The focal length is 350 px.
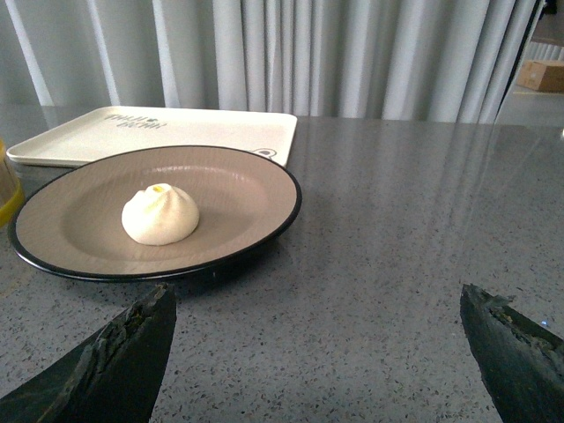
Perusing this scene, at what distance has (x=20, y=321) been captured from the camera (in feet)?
0.77

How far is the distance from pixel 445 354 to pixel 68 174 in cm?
34.1

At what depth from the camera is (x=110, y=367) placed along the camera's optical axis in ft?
0.22

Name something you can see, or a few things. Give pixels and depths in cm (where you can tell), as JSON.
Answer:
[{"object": "flat cream-white tray", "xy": [177, 131], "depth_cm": 59.6}, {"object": "large tan plate", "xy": [229, 239]}]

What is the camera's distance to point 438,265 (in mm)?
294

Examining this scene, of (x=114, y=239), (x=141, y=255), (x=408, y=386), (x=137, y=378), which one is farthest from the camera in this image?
(x=114, y=239)

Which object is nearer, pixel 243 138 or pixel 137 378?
pixel 137 378

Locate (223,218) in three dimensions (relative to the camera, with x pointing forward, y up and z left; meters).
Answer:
(0.312, -0.003, 0.052)

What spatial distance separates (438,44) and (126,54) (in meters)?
0.60

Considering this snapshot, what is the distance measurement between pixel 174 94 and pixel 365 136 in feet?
1.26

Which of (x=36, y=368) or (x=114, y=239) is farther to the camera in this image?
(x=114, y=239)

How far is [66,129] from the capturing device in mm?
585

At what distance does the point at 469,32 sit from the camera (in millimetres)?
604

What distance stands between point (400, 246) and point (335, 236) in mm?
59

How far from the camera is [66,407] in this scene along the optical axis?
58 millimetres

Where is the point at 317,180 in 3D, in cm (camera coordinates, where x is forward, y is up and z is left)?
(44.1, 4.5, -4.4)

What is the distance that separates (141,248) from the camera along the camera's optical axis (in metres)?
0.27

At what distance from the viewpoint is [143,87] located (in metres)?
0.72
